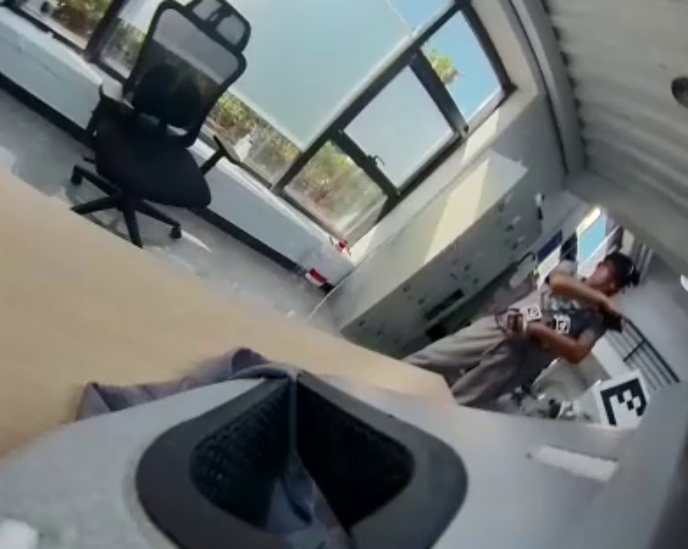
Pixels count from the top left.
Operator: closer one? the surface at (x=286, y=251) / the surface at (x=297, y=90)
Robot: The surface at (x=297, y=90).
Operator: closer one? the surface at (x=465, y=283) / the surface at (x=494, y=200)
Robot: The surface at (x=494, y=200).
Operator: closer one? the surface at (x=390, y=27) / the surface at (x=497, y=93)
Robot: The surface at (x=390, y=27).
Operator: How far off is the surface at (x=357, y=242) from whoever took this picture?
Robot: ~2.40 m.
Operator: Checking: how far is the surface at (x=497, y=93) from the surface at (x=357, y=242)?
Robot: ~1.85 m.
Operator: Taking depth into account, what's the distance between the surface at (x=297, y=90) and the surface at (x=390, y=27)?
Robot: ~0.81 m.
